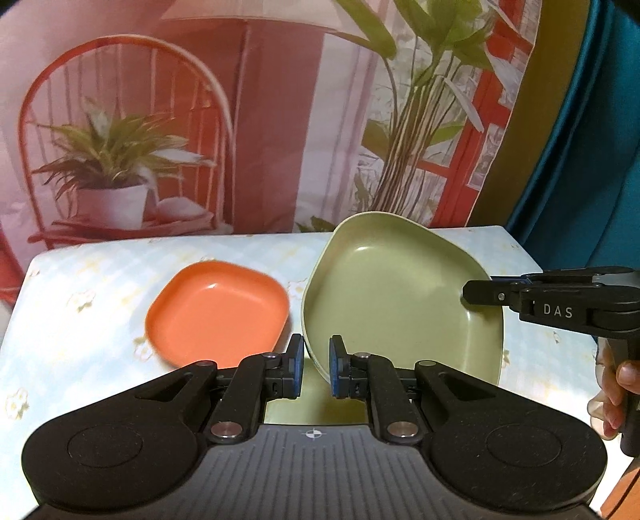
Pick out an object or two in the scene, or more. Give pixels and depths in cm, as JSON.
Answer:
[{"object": "printed backdrop", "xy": [280, 120], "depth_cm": 39.3}, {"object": "green plate", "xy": [400, 305], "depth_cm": 19.9}, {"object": "orange plate", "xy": [218, 315], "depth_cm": 31.8}]

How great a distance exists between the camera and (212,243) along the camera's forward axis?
419 mm

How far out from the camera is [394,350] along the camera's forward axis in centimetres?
17.8

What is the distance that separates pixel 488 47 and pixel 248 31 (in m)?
0.375

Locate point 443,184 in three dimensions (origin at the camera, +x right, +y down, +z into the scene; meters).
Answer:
(0.247, -0.145, 0.506)

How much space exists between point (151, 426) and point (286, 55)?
1.360ft

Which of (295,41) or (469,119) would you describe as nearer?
(295,41)

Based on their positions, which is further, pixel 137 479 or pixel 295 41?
pixel 295 41

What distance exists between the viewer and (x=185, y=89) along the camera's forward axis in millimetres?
327

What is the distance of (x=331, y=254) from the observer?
0.192m

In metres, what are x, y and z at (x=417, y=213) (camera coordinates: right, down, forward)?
(0.203, -0.094, 0.541)

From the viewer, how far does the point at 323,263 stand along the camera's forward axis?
18.4 cm

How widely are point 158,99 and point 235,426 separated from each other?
1.381ft

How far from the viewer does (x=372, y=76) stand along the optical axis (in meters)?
0.365

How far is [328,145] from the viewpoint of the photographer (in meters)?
0.436

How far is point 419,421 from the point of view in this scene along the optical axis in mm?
58

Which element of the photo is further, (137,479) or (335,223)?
(335,223)

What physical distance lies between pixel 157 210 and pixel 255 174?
17.7cm
